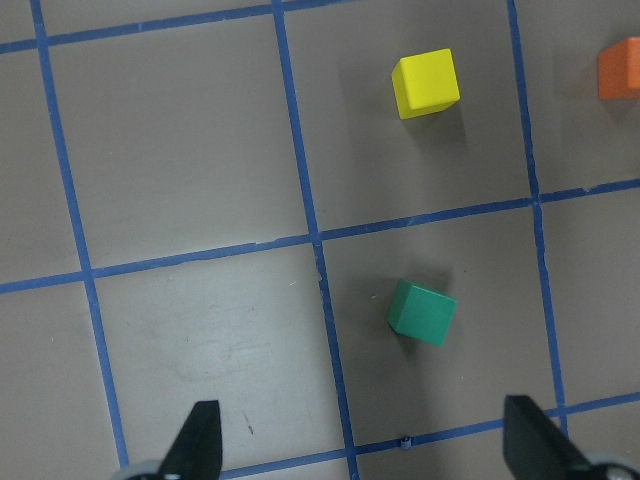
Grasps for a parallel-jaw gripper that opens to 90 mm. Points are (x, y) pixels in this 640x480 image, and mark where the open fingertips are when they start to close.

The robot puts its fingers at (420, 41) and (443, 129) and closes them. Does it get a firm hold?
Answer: Yes

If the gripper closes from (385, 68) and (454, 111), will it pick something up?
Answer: Yes

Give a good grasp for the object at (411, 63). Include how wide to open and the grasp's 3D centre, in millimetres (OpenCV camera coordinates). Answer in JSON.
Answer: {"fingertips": [[382, 95], [460, 81]], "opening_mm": 81, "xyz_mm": [99, -154, 466]}

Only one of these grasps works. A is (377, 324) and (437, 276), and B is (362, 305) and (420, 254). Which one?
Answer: A

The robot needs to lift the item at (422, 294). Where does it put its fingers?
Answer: [[411, 341], [436, 280]]

